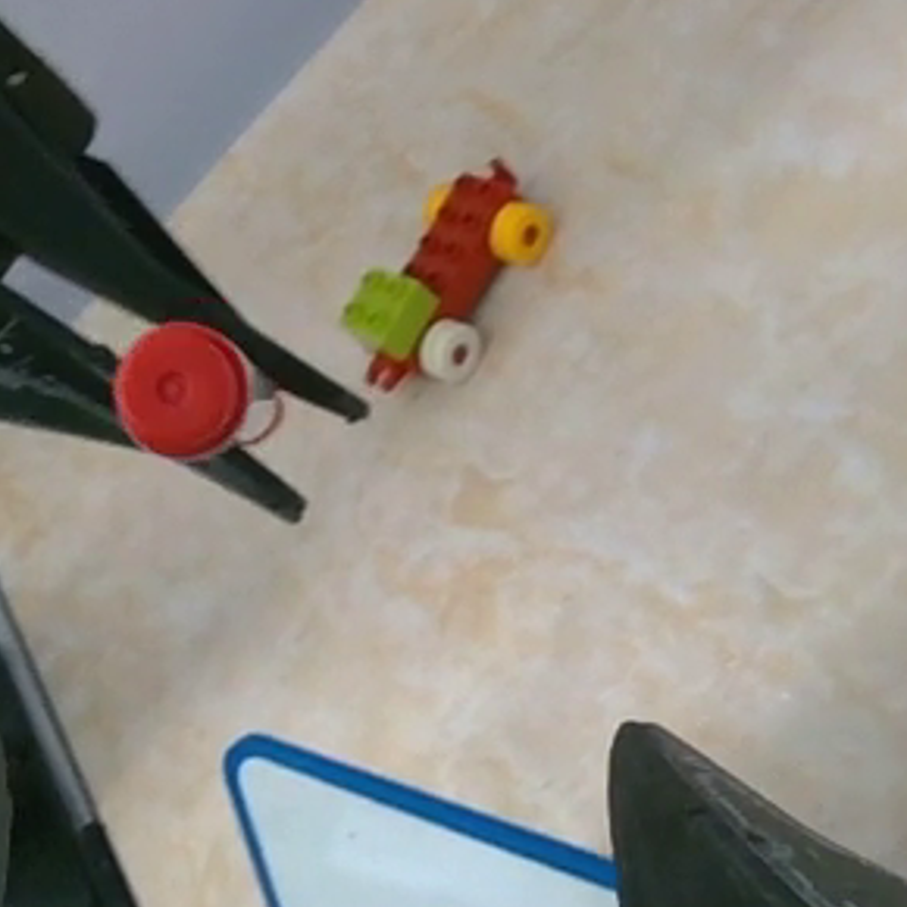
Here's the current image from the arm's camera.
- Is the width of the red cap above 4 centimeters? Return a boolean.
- False
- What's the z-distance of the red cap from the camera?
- About 20.0 centimeters.
